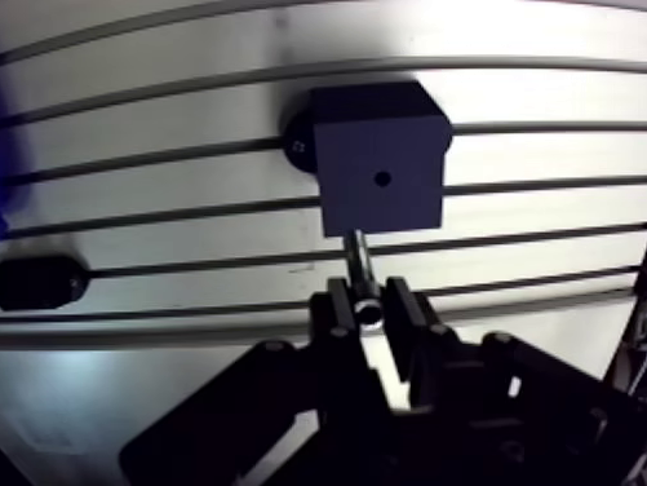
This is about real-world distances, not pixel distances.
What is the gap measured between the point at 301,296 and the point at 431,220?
0.523ft

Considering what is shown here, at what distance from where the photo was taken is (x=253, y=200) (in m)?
0.368

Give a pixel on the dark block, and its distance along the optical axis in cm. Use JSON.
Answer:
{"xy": [381, 162], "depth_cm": 27.9}

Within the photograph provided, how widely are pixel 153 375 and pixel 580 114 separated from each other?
1.482 feet

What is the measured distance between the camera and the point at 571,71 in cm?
31.8

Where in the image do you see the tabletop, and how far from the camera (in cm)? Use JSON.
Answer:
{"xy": [535, 155], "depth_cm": 35.6}

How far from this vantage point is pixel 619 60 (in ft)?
1.025

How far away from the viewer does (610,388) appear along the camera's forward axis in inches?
4.35

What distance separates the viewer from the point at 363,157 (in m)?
0.277

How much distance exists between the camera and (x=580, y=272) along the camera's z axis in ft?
1.411

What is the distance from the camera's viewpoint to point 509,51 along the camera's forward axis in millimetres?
310

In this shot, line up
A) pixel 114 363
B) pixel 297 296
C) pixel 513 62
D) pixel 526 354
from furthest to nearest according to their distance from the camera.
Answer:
pixel 114 363, pixel 297 296, pixel 513 62, pixel 526 354

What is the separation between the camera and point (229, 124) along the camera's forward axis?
33.4cm

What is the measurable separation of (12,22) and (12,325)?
0.310 meters

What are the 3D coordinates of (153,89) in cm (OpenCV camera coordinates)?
(-11.8, -10.8, 32.2)

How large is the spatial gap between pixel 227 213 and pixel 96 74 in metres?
0.146

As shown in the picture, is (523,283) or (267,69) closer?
(267,69)

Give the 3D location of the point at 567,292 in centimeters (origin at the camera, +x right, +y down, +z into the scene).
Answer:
(23.9, 4.7, 44.0)
